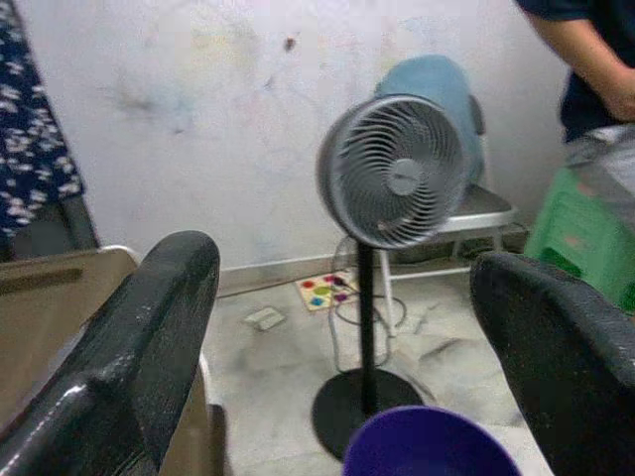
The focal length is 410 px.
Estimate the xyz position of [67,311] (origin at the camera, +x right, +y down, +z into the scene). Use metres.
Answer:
(-0.209, 0.061, 0.331)

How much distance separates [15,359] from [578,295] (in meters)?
0.355

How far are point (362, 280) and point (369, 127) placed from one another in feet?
1.134

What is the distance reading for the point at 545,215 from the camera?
1.073 metres

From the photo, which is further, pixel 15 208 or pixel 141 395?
pixel 15 208

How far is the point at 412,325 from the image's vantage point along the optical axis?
1312 mm

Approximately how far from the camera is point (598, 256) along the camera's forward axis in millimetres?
915

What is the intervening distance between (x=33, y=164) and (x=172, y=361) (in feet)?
3.697

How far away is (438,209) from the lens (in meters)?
0.701

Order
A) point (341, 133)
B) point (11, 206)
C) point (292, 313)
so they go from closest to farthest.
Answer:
point (341, 133) < point (11, 206) < point (292, 313)

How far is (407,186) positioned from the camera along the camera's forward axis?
664mm

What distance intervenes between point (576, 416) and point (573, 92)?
1.050 m

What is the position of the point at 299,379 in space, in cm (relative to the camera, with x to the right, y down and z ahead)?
(-5.9, 40.0, 113.5)

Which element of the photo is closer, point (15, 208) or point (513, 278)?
point (513, 278)

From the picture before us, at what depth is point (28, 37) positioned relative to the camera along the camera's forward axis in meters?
1.103

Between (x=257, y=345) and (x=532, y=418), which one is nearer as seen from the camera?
(x=532, y=418)

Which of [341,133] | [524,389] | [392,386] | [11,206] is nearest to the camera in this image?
[524,389]

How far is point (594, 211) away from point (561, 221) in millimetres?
108

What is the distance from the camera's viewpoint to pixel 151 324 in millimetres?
62

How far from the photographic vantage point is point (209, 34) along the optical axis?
3.917 ft

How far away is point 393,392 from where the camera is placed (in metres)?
1.047

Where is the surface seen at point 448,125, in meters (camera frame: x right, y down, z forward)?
(0.215, -0.188, 0.669)

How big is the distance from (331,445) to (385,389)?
0.682ft
